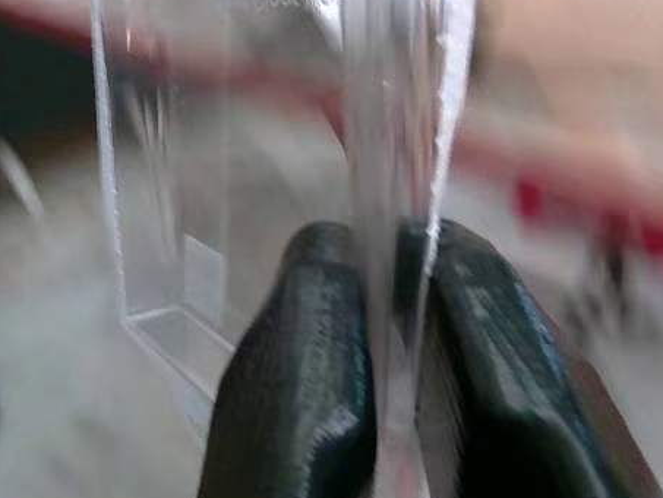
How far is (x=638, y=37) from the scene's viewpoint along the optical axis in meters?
0.30

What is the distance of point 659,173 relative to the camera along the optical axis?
0.26m

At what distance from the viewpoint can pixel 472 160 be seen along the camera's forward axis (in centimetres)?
28.1

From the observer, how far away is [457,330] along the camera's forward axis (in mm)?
65

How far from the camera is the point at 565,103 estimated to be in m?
0.30
